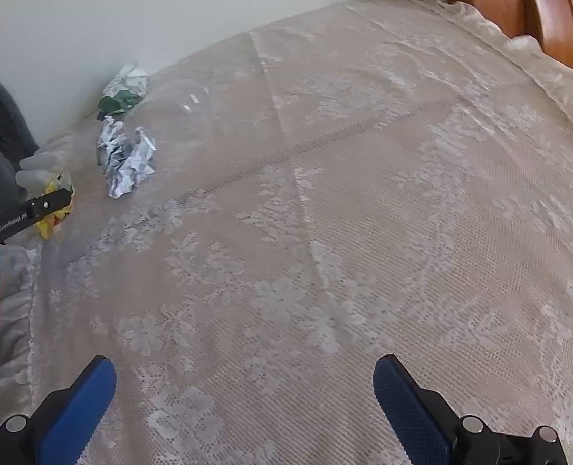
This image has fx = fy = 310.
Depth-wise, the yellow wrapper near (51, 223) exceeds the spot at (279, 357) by 7 centimeters.
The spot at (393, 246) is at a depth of 19 centimeters.
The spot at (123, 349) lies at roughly 19 centimeters from the camera.
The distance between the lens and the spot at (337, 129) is 25 centimeters.
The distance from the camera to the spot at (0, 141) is 34 centimeters.
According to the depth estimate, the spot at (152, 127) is 32 centimeters from the camera.
